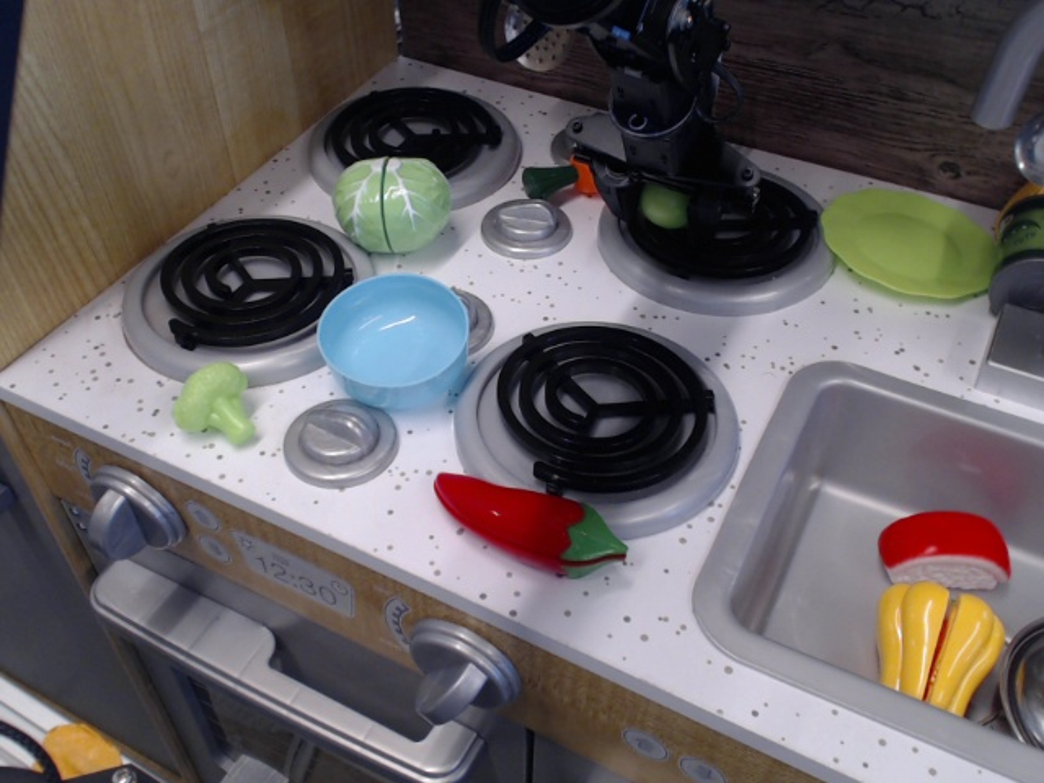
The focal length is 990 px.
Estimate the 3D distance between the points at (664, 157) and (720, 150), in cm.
3.2
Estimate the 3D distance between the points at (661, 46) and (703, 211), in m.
0.129
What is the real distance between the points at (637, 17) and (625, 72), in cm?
6.4
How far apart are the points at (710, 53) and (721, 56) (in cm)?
1.7
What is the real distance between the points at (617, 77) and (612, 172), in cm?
8.7
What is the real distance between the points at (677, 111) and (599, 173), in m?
0.077
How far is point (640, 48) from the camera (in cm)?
37.3
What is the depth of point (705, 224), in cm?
51.6
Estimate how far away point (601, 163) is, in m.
0.519
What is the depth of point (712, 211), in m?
0.500
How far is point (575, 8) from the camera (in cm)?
32.6
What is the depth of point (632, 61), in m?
0.425
